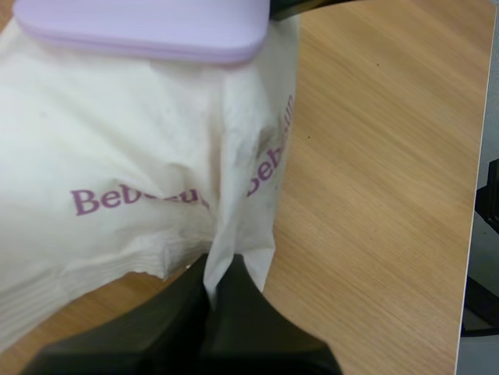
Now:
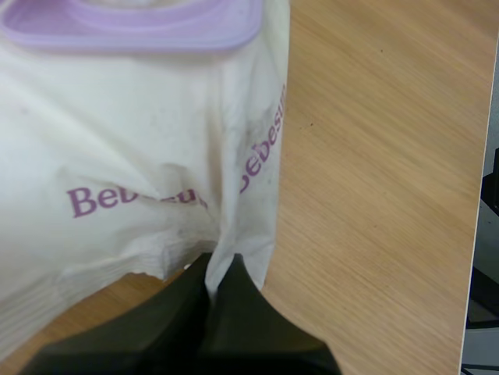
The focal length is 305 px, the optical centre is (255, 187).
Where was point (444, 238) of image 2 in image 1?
[439, 250]
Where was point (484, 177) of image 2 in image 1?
[478, 190]
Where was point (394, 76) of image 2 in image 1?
[390, 89]
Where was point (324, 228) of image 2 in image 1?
[320, 240]
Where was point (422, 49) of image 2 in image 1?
[417, 64]
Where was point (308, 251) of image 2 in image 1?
[304, 263]
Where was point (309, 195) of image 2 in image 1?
[306, 207]
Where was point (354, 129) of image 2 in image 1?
[350, 142]
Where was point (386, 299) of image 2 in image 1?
[381, 311]
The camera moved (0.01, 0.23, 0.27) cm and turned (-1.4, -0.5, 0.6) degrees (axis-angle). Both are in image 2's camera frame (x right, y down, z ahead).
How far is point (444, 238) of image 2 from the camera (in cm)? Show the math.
Match in image 1: (439, 250)
Lens distortion: small
Corrected for the turn = (439, 250) rotated by (1.4, 0.5, -0.6) degrees = (442, 241)
Parallax in y = 241 − 238 = 3 px, too small to triangulate
Depth by eye ≈ 20.3 cm
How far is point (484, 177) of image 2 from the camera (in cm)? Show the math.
Match in image 1: (478, 190)
Lens distortion: small
Corrected for the turn = (478, 190) rotated by (1.4, 0.5, -0.6) degrees = (482, 180)
Parallax in y = 180 − 177 = 3 px, too small to triangulate
Depth by eye ≈ 26.3 cm
